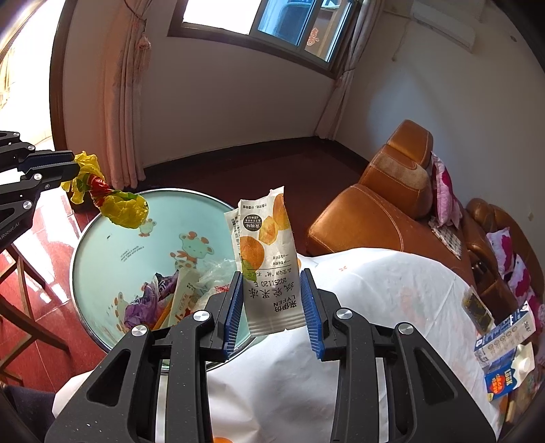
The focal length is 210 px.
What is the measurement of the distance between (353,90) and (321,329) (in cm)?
273.6

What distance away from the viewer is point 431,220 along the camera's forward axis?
103.1 centimetres

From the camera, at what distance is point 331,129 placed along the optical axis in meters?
2.259

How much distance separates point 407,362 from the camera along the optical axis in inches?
1.83

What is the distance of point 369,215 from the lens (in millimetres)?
813

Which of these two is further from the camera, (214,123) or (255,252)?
(214,123)

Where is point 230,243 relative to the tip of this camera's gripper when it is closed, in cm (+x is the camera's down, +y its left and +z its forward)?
(-0.9, 5.6, 15.9)

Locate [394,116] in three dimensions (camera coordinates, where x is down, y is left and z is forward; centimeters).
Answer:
(-124.9, -145.5, 189.5)

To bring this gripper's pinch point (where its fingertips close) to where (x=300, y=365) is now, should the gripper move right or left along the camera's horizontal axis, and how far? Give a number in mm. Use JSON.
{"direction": "right", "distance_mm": 22}

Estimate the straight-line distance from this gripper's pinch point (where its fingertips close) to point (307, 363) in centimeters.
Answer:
7.8

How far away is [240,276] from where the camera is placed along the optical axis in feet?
0.371

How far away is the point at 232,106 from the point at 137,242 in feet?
4.186

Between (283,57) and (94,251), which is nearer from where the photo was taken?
(94,251)

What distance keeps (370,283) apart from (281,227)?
16.9 cm

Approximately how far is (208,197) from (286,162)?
1.698 m

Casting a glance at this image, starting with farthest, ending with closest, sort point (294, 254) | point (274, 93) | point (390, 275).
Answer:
point (274, 93) > point (390, 275) > point (294, 254)

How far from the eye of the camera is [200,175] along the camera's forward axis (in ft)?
4.429

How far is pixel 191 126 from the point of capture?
1.126m

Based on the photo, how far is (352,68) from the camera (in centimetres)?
171.5

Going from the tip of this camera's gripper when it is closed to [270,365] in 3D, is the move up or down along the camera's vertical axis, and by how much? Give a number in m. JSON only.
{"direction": "down", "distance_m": 0.066}

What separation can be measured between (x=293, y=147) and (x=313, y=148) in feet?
1.164

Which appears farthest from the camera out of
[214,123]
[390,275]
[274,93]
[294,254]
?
[274,93]

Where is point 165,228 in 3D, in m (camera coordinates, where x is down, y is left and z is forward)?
(0.008, 0.156, 0.289)

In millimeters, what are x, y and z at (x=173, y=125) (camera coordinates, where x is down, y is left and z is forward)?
(-558, 549, 1021)

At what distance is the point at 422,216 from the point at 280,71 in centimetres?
141.5

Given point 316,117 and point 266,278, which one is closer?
point 266,278

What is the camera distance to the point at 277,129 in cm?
178.5
